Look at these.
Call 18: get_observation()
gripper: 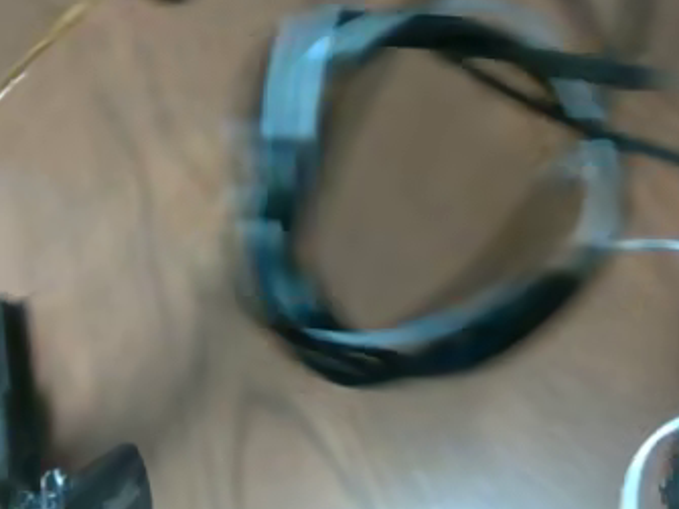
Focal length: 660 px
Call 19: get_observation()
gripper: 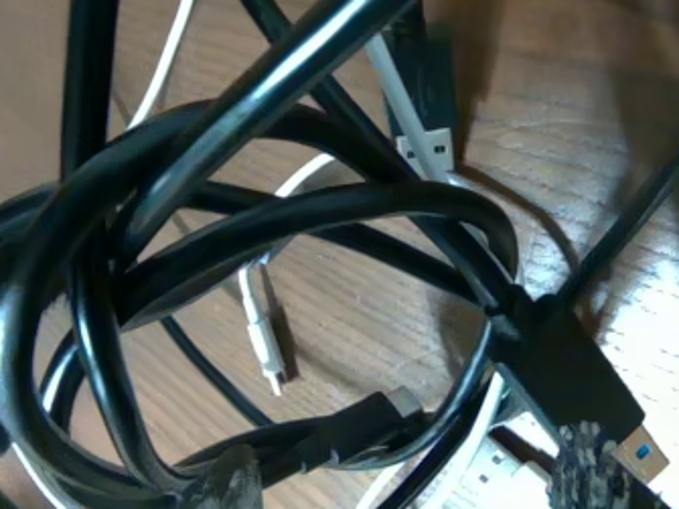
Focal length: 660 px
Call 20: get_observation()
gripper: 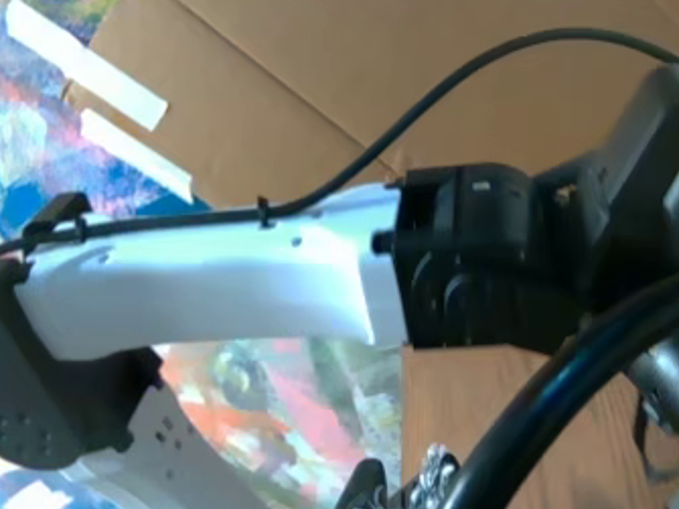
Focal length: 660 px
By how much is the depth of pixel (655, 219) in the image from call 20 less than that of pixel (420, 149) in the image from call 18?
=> 16.8 centimeters
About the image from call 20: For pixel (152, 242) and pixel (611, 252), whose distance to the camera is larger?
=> Pixel (152, 242)
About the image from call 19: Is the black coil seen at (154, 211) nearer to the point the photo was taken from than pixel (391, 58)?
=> Yep
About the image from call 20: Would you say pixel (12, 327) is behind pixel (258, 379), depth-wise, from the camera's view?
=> Nope
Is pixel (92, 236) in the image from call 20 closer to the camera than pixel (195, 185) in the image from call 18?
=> Yep
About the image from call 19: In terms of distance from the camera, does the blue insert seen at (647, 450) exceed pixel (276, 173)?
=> Nope
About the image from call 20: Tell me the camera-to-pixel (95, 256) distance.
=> 29.7 centimeters
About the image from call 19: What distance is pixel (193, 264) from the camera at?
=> 9.3 centimeters
